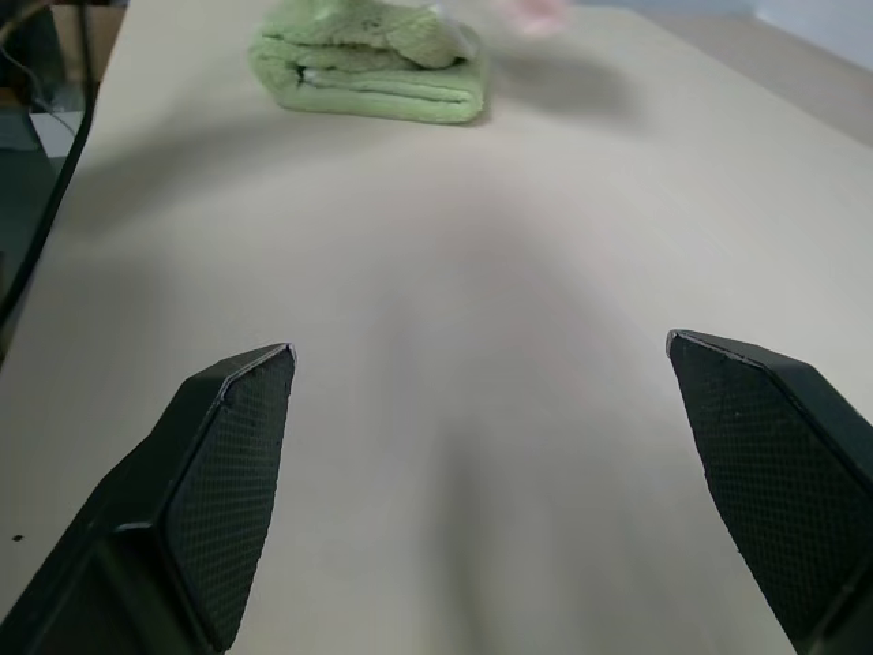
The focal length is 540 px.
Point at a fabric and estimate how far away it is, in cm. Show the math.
Position in the image: (364, 57)
Opposite edges: (251, 47), (484, 69)
Apparent size = √((484 - 251)² + (69 - 47)²) = 234 px
Physical size ≈ 16.2 cm
Depth = focal length × physical size / apparent size = 540 × 16.2 / 234 = 37.4 cm
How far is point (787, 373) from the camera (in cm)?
7.3
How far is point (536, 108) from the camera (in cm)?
40.4
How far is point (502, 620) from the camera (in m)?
0.142
